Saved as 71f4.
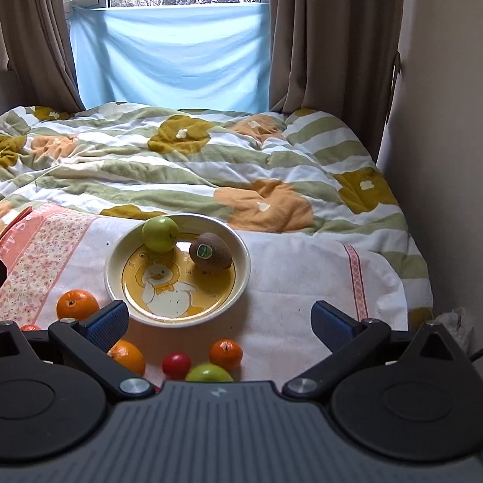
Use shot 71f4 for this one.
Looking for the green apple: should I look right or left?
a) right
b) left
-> b) left
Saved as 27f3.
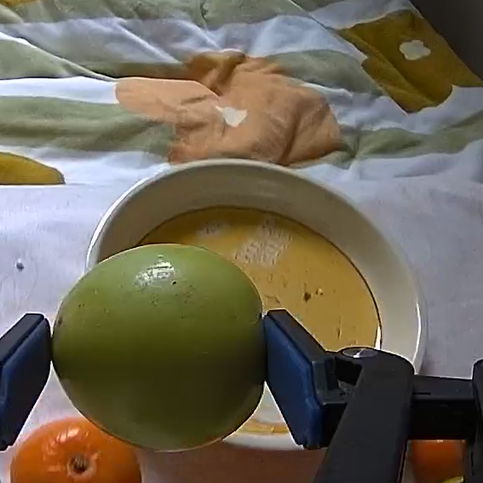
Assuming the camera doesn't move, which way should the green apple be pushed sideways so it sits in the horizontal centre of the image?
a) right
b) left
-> a) right
